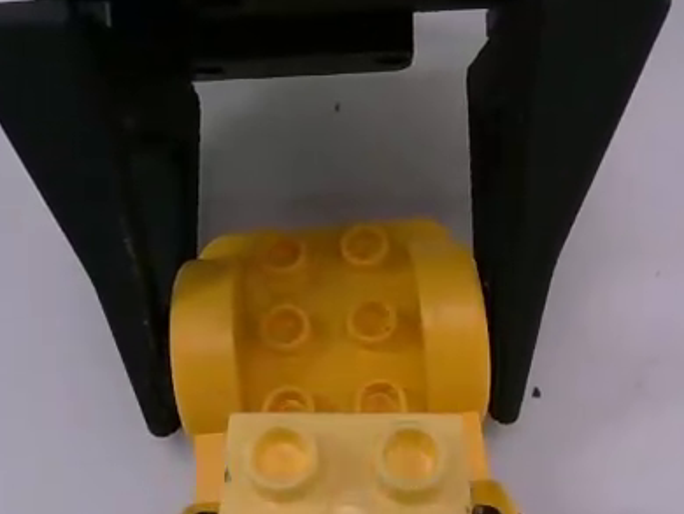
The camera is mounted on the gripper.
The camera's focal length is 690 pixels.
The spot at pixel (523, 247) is 4.2 cm above the work surface.
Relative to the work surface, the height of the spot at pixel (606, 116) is 5.9 cm.
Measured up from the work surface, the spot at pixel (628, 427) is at 0.0 cm.
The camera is 14.0 cm above the work surface.
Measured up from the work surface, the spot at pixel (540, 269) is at 3.8 cm.
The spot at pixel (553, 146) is 5.6 cm above the work surface.
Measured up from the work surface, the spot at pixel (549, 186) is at 5.0 cm.
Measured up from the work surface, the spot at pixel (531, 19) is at 6.9 cm.
